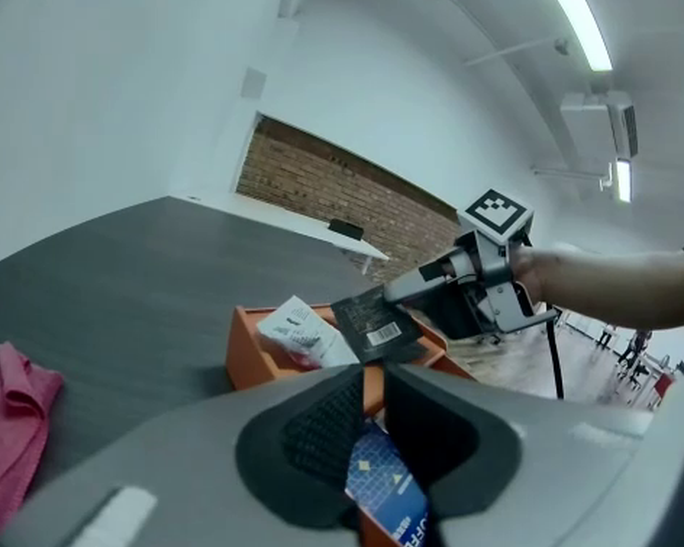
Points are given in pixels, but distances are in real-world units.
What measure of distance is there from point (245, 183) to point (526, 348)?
3.888m

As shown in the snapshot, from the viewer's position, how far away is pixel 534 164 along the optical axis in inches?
91.00

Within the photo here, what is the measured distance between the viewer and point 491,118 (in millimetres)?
1817

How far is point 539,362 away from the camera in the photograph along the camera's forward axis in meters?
2.077

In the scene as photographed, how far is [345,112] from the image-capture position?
1465 mm

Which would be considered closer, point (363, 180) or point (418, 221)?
point (363, 180)

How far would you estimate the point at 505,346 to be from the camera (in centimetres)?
231.8

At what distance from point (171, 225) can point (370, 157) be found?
63.02 inches

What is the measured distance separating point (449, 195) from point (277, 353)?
95.44 inches

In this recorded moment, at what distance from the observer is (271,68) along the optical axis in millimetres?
1174

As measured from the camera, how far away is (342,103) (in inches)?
56.29

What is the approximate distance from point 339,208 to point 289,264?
144.4 cm

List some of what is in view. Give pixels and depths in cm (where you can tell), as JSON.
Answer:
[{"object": "white packet", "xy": [299, 327]}, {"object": "blue packet", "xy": [393, 494]}, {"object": "dark packet", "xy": [381, 321], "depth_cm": 22.5}]

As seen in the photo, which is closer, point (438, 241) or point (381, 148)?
point (381, 148)

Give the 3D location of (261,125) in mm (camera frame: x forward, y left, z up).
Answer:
(1434, 637, 1103)

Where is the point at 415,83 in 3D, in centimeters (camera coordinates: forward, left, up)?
(147.5, -60.2, 168.8)

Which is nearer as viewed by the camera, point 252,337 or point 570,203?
point 252,337

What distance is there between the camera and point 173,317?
0.249 m
